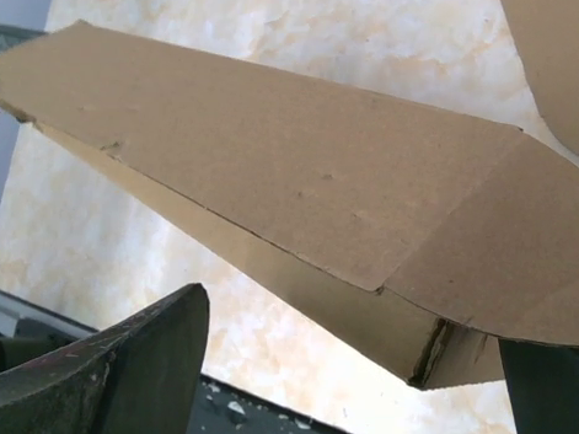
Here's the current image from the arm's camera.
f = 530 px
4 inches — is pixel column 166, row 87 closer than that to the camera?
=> No.
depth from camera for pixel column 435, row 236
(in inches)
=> 4.6
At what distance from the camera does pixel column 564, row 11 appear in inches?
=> 11.7
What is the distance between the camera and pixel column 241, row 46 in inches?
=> 19.5
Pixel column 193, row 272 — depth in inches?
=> 18.9
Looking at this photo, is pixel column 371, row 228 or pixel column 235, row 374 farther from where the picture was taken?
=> pixel column 235, row 374
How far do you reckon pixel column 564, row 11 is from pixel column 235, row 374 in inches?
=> 13.5
